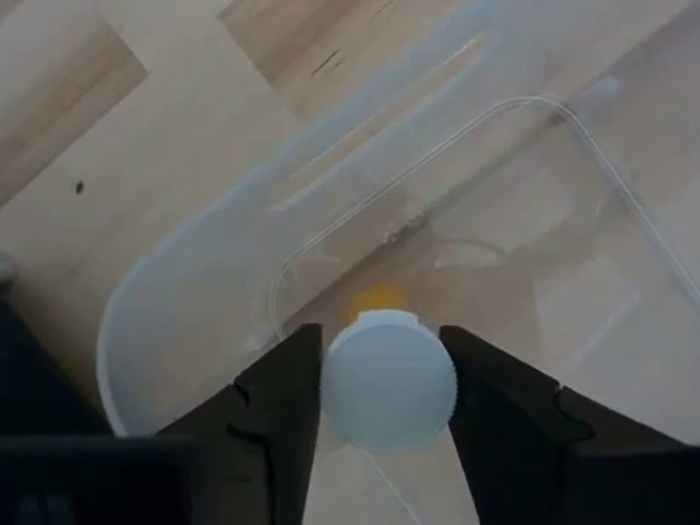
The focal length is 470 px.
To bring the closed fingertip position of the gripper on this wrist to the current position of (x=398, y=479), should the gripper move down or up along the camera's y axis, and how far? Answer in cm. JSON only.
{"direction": "down", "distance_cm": 5.6}

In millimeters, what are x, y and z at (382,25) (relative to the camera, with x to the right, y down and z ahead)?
(11, -77, 154)

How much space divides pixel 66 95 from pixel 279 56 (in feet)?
0.242

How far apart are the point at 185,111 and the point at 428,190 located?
0.280ft

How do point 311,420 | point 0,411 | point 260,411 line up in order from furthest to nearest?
point 0,411 → point 311,420 → point 260,411

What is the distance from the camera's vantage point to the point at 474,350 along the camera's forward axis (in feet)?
0.290

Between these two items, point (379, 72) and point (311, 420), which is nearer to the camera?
point (311, 420)

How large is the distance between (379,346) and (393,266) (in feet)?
0.238

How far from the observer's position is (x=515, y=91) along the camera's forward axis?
15.5 cm

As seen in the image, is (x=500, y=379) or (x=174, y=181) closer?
(x=500, y=379)

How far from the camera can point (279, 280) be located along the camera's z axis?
0.531 ft

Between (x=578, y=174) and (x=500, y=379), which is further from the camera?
(x=578, y=174)

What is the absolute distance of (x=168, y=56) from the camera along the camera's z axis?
156 millimetres

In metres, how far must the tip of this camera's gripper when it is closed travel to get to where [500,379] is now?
0.037

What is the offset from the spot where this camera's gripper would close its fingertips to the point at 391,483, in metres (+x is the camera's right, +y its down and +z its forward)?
(0.006, 0.058, 0.056)

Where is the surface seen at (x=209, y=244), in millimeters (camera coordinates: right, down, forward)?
(-48, -6, 161)

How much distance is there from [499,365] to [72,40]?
0.168 metres

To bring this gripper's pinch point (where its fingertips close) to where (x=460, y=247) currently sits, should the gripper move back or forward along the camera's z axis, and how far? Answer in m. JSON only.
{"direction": "forward", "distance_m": 0.050}

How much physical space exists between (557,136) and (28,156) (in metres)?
0.179

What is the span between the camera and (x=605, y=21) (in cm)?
15.3

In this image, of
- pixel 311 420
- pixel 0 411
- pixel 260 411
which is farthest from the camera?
pixel 0 411

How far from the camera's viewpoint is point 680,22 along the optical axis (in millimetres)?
152

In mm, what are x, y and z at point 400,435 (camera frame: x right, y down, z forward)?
(10, 33, 90)

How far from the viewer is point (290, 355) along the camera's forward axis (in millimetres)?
86

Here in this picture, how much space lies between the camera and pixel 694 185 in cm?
15.6

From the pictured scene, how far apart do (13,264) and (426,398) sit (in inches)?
6.06

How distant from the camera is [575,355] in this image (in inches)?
6.34
